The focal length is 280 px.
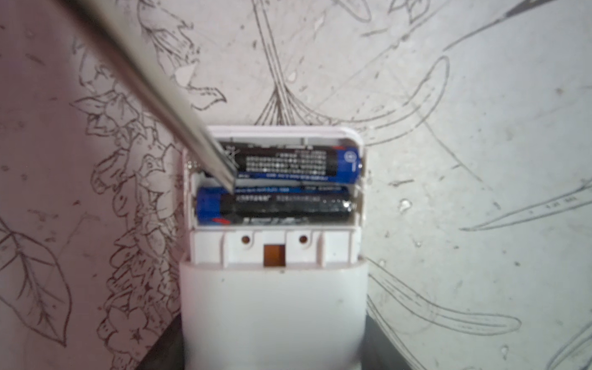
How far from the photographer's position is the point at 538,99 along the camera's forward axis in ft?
0.30

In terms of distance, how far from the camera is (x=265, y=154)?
7.4 centimetres

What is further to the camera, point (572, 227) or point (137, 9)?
point (572, 227)

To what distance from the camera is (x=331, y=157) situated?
76 millimetres

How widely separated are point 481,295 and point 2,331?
6.55 inches

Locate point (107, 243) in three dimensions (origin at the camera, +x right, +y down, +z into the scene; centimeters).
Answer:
(-6.3, 1.8, 8.9)

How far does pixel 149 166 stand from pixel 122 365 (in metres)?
0.07

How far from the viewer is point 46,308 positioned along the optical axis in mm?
92

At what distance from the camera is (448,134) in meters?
0.09

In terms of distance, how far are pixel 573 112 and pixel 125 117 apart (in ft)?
0.45

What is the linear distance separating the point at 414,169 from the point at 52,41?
117 millimetres

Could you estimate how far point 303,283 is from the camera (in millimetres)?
76

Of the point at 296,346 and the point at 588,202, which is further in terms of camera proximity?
the point at 588,202

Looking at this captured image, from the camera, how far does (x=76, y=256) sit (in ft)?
0.29

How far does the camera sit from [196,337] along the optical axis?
0.08 metres

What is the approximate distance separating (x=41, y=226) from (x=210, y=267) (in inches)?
2.44

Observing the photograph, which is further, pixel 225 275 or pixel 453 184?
pixel 453 184

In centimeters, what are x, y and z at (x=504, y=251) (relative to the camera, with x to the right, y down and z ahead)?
(6.8, 2.0, 10.0)

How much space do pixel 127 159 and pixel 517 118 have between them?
0.12m

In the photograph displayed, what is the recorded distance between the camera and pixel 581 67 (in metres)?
0.09

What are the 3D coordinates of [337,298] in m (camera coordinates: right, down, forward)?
(0.011, 0.029, 0.079)
